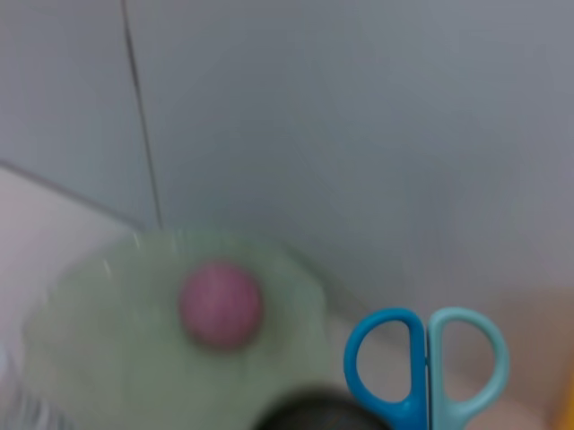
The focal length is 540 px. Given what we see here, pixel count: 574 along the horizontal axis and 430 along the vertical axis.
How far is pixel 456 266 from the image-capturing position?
388 mm

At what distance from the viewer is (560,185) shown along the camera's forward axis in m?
0.321

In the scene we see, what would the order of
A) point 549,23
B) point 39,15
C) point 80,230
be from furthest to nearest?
point 80,230 > point 39,15 > point 549,23

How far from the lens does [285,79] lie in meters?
0.381

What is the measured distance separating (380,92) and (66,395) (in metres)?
0.316

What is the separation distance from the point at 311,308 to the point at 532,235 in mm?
168

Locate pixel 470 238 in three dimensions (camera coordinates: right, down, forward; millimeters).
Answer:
(120, 15, 371)

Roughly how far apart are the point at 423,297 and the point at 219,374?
0.552 ft

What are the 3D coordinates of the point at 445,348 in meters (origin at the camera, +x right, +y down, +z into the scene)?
(0.120, 0.105, 0.432)

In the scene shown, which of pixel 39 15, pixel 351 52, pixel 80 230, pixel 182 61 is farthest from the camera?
pixel 80 230

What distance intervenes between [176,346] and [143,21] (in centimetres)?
25.6

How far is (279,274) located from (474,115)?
203 mm

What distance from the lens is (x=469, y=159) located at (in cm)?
34.1

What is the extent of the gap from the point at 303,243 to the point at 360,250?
5.3 cm

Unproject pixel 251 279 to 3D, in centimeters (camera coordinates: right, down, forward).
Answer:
(-3.3, 5.0, 43.4)

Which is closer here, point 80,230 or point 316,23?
point 316,23

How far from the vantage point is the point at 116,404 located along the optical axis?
40.1cm

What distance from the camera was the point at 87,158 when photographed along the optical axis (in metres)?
0.558

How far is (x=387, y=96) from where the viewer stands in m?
0.348

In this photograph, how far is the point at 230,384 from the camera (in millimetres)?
416

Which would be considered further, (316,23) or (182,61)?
(182,61)

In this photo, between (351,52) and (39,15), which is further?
(39,15)

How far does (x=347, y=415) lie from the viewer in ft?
0.960
